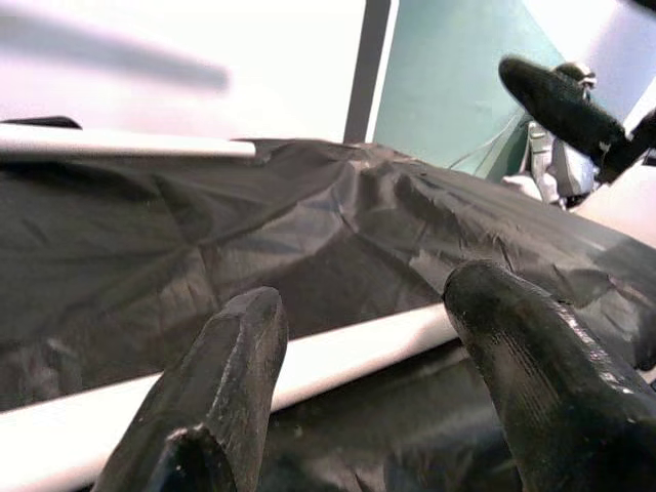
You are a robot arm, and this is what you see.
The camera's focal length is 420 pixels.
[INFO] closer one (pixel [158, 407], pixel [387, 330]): pixel [158, 407]
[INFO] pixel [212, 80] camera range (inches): 31.5
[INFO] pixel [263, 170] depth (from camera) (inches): 23.6
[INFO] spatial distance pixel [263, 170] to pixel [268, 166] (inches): 1.1
